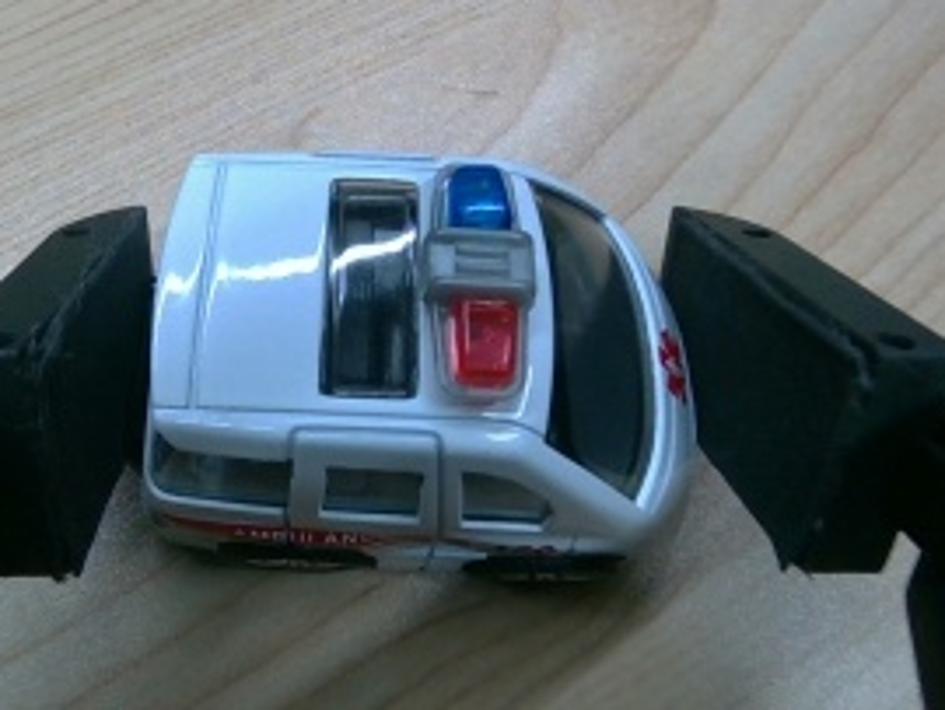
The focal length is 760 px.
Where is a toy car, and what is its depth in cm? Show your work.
Location: (418, 386)
Endpoints: (152, 352), (684, 376)
Size in the image = sqrt((684 - 152)^2 + (376 - 352)^2) = 533 px
Actual size ≈ 5.8 cm
Depth = focal length * actual size / size in the image = 760 * 5.8 / 533 = 8.3 cm
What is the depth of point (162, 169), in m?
0.118
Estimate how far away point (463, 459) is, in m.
0.075
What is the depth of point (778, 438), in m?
0.075
